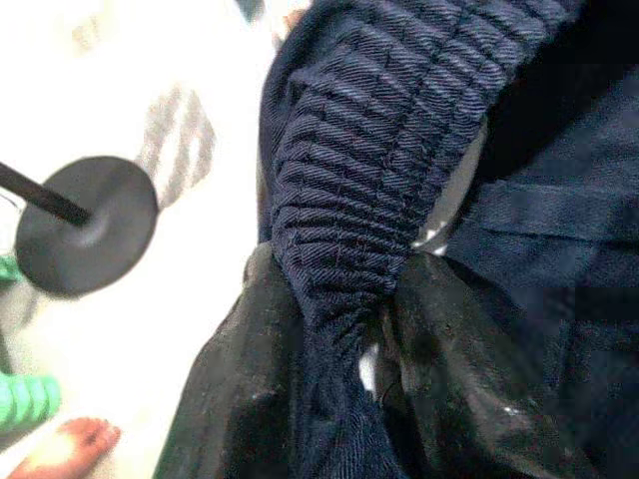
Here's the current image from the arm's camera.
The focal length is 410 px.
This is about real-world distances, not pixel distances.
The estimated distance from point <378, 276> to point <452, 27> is 5 cm.
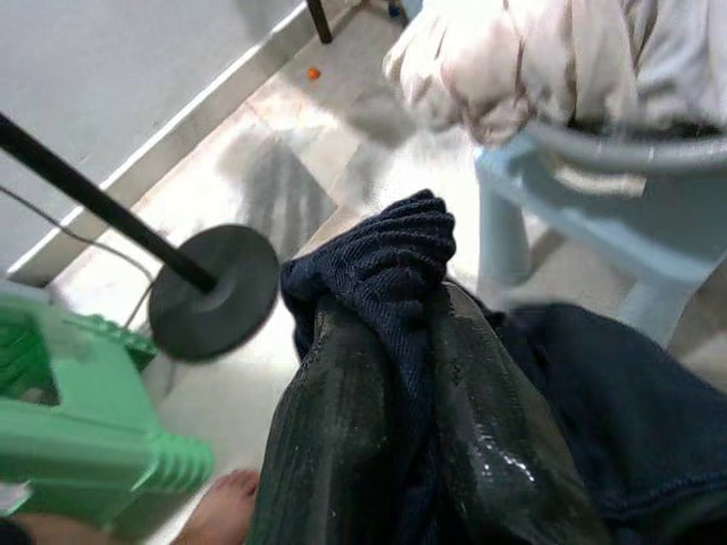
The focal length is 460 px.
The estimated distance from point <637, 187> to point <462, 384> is 30 cm.
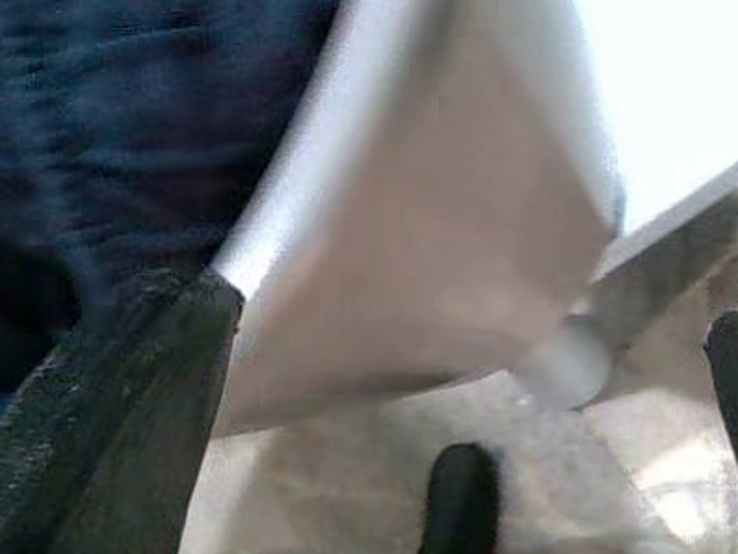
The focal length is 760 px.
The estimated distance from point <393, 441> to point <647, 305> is 28 cm.
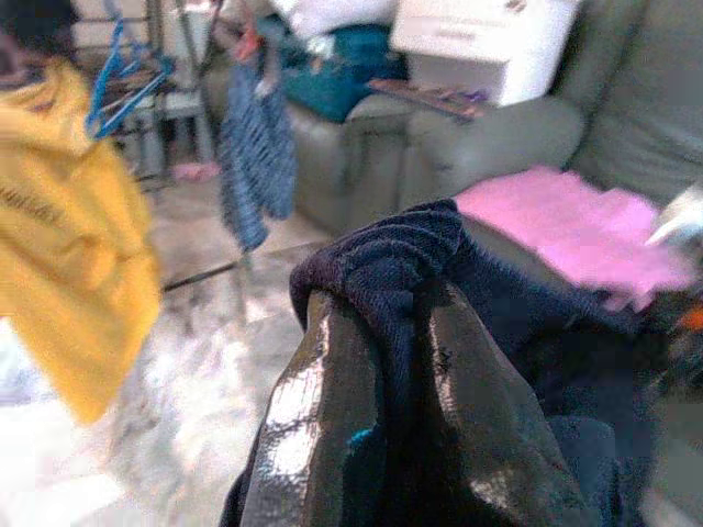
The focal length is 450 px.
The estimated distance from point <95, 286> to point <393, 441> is 85 cm.
